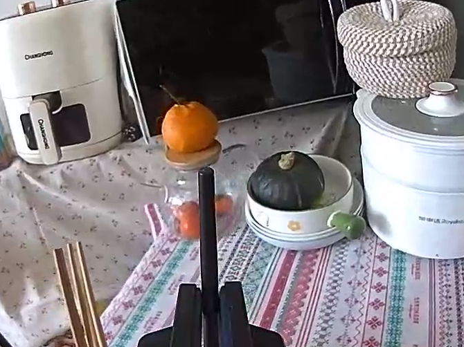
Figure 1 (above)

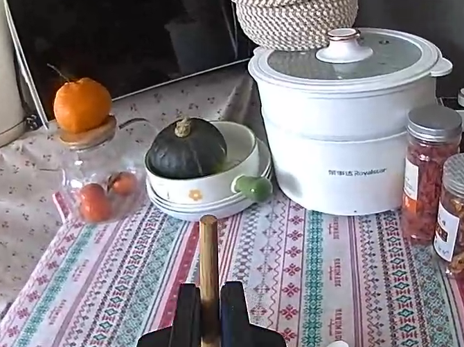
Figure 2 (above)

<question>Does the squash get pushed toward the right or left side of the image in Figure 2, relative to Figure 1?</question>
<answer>Left</answer>
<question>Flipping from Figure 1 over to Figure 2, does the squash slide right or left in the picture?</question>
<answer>Left</answer>
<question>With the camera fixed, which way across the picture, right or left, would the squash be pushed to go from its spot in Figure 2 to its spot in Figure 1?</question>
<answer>Right</answer>
